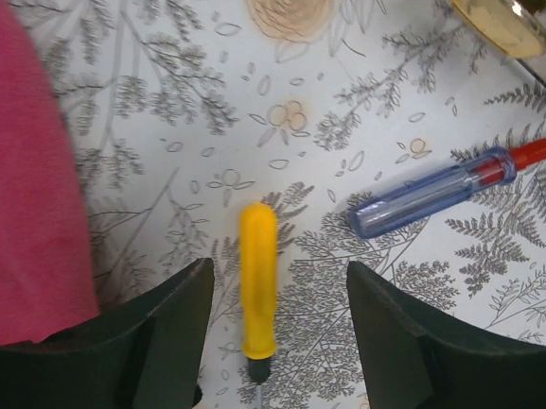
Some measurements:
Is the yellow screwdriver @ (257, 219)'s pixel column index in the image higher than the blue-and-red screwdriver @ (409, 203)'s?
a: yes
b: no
b

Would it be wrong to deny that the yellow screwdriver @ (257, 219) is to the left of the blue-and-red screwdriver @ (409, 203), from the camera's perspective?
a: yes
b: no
a

